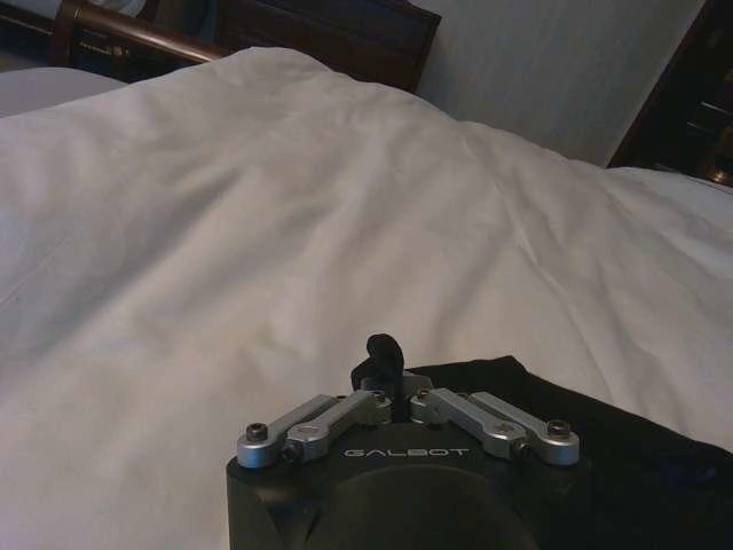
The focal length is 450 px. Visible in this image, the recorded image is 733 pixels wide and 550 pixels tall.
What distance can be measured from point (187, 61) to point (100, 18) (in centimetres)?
22.9

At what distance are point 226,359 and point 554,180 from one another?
0.776 m

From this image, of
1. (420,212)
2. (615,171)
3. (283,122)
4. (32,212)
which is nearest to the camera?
(32,212)

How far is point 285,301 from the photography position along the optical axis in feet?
0.934

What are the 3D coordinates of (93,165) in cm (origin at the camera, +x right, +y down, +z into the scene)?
(-17.5, -7.4, 28.6)

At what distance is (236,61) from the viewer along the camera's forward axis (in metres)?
0.800

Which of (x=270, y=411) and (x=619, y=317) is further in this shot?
(x=619, y=317)

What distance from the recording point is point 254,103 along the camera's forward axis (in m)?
0.645

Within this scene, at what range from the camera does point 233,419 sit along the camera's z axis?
0.203 metres

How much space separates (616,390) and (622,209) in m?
0.674

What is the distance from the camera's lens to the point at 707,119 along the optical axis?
2.740m

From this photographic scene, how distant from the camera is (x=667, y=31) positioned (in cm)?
280.3

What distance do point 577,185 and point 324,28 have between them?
2.030 m

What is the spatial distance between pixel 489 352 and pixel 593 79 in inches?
130.02

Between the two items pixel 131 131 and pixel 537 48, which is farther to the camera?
pixel 537 48

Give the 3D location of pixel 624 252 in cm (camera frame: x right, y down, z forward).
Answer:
(33.5, -3.7, 58.8)

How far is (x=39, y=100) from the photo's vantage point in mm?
857

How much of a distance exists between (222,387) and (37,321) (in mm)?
93

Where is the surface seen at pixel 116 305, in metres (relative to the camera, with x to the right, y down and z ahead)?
(-0.137, 0.013, 0.245)

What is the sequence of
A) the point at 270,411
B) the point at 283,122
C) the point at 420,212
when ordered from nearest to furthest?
1. the point at 270,411
2. the point at 420,212
3. the point at 283,122

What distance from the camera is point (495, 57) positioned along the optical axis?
289.3 cm

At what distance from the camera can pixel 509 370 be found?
0.894 feet

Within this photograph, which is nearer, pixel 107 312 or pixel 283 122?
pixel 107 312
